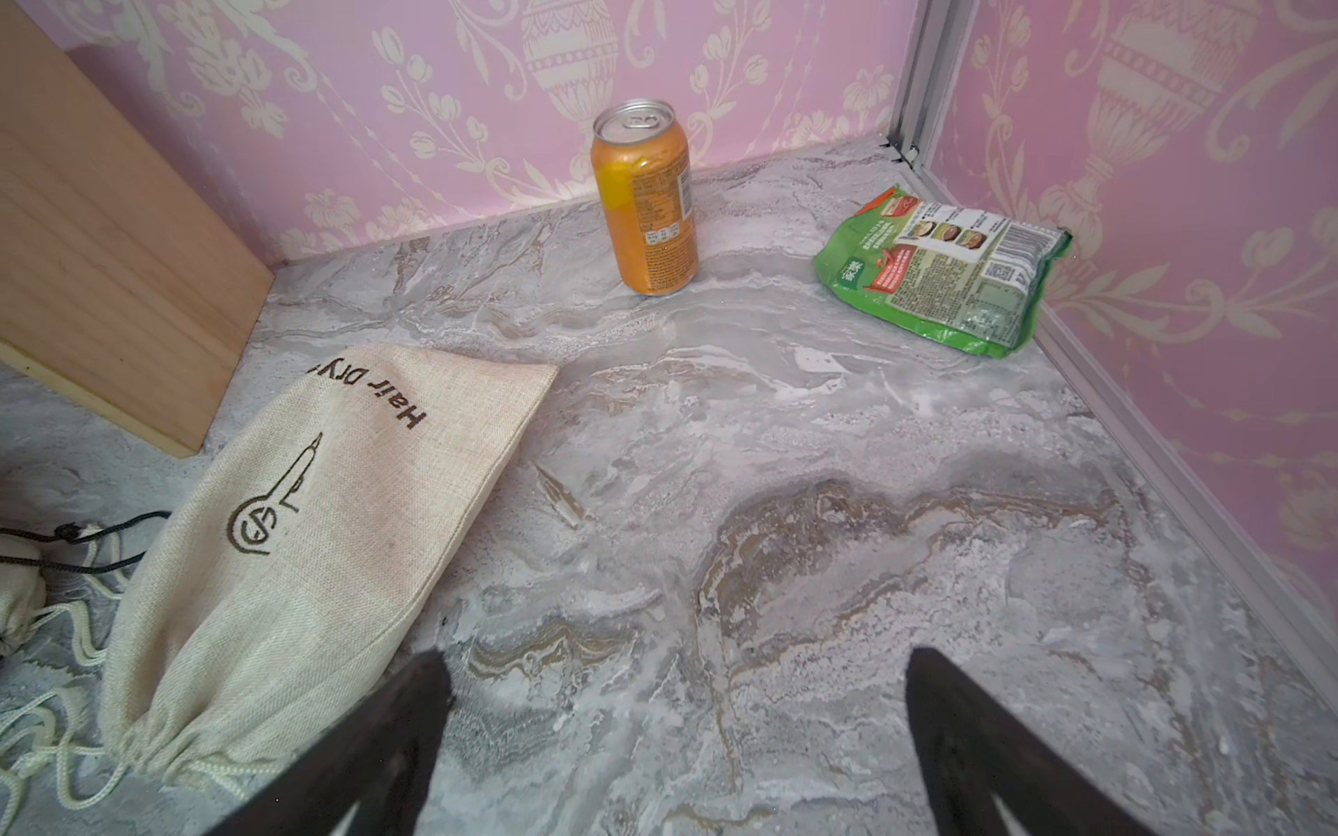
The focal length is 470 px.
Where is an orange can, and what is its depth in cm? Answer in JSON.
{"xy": [638, 155], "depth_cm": 28.9}
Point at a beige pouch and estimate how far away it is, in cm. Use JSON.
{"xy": [290, 570], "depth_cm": 19.9}
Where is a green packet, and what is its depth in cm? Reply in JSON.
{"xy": [941, 268], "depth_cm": 32.4}
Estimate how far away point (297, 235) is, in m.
0.493
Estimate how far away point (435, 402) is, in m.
0.272
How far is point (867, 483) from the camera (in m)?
0.269
